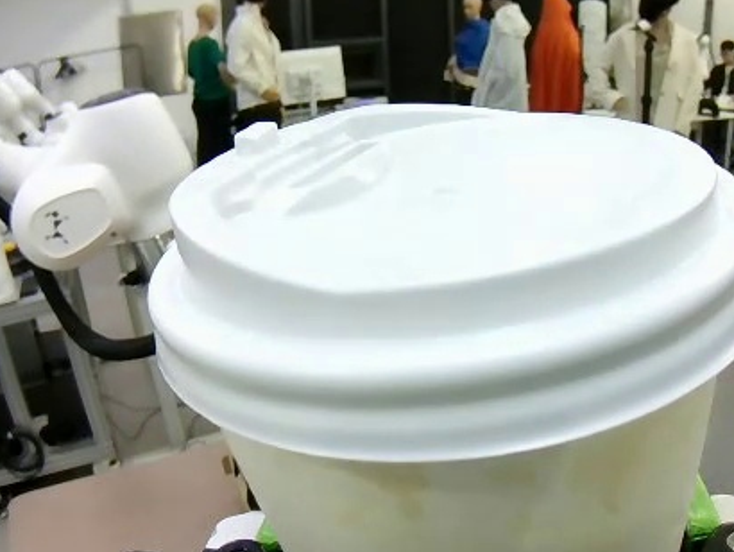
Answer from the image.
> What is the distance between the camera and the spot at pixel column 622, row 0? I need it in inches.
Around 297.4 inches
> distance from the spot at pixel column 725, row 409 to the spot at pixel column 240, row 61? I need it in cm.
Around 348.6 centimetres
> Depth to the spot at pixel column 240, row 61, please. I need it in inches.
Around 161.2 inches
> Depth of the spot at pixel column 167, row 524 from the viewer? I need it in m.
Around 0.788 metres
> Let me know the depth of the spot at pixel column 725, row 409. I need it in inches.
Around 89.8 inches
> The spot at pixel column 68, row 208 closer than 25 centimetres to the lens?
No
